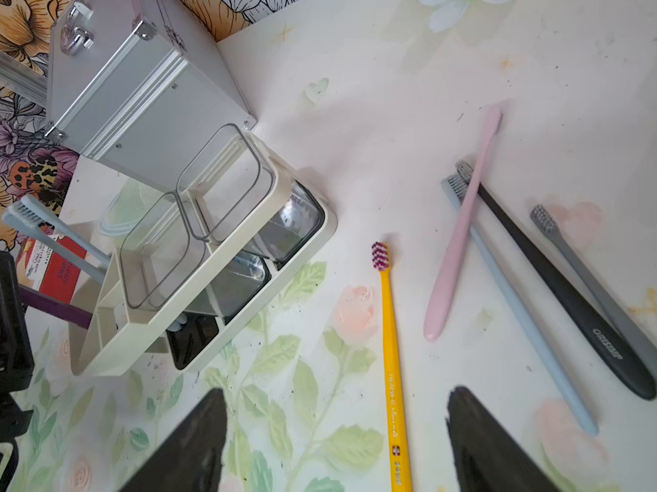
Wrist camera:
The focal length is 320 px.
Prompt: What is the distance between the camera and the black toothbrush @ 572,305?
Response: 21.3 cm

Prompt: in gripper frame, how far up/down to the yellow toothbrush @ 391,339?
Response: down 11.2 cm

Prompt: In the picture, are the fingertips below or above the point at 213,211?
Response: below

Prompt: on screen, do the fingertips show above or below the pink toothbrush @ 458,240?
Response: below

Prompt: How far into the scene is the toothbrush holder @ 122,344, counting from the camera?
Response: 25.9 cm

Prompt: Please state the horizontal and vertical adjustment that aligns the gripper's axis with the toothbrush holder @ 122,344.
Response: left 17.3 cm; down 11.4 cm

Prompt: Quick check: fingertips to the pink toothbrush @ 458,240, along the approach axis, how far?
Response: 16.2 cm

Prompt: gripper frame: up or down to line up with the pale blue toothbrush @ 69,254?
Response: down

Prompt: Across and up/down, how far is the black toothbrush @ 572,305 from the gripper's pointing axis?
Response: right 15.5 cm; down 5.7 cm

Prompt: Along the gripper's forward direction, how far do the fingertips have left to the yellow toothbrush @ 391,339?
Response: 13.0 cm

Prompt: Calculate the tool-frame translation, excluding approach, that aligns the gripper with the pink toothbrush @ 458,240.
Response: right 9.6 cm; down 4.4 cm

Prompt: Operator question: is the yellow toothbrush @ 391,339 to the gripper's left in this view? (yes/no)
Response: no

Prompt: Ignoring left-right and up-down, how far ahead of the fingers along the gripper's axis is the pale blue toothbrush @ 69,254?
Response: 16.6 cm

